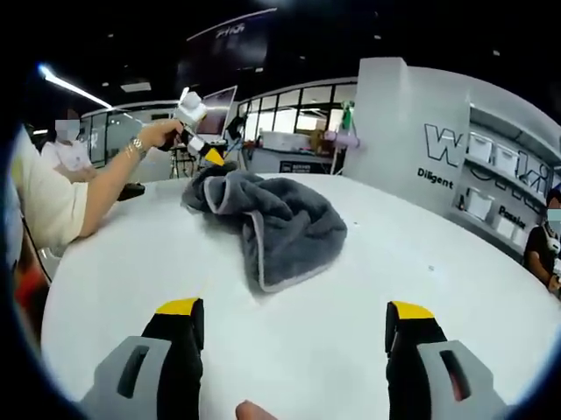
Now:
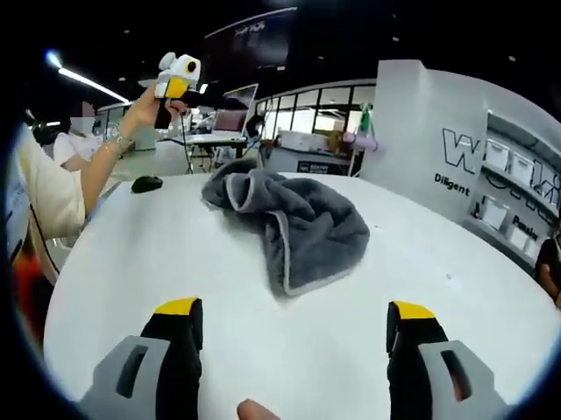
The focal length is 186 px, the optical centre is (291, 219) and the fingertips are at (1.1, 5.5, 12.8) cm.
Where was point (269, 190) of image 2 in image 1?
[245, 192]
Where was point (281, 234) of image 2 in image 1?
[256, 234]
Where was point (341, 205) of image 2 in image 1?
[317, 203]
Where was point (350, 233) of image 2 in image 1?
[327, 229]
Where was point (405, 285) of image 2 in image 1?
[387, 279]
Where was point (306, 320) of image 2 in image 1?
[284, 316]
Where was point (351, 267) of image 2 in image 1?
[329, 262]
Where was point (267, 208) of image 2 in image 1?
[244, 209]
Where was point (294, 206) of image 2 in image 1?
[271, 206]
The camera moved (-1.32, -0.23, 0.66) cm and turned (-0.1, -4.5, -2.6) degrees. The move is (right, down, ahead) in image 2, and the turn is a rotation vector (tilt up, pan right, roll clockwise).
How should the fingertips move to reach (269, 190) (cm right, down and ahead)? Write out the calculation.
Same point in image 1: (245, 192)
Lens distortion: small
With the camera's turn undone = (245, 192) rotated by (0.1, 4.5, 2.6) degrees = (261, 190)
Shift in x = 261 - 269 = -8 px, too small to triangulate
Depth ≈ 26.9 cm
Right of the camera = (x - centre x) * depth / focal length = (269 - 291) * 26.9 / 186 = -3.2 cm
Down from the camera = (y - centre y) * depth / focal length = (190 - 219) * 26.9 / 186 = -4.2 cm
From the fingertips = (right, down, depth) - fingertips = (-3.2, -4.2, 26.9) - (1.1, 5.5, 12.8) = (-4.3, -9.7, 14.1) cm
Between the fingers? no
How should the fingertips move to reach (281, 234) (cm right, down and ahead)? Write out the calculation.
Same point in image 1: (256, 234)
Lens distortion: small
With the camera's turn undone = (256, 234) rotated by (0.1, 4.5, 2.6) degrees = (270, 232)
Shift in x = 270 - 281 = -11 px
Pixels from centre = 270 - 291 = -21 px
Depth = (focal length * move right - pixels from centre * move ahead) / shift = (186 * (-1.32) - (-21) * 0.66) / (-11) = (-245.52 - (-13.86)) / (-11) = -231.66 / (-11) = 21.1 cm
Right of the camera = (x - centre x) * depth / focal length = (281 - 291) * 21.1 / 186 = -1.1 cm
Down from the camera = (y - centre y) * depth / focal length = (234 - 219) * 21.1 / 186 = 1.7 cm
From the fingertips = (right, down, depth) - fingertips = (-1.1, 1.7, 21.1) - (1.1, 5.5, 12.8) = (-2.2, -3.8, 8.3) cm
Between the fingers? no
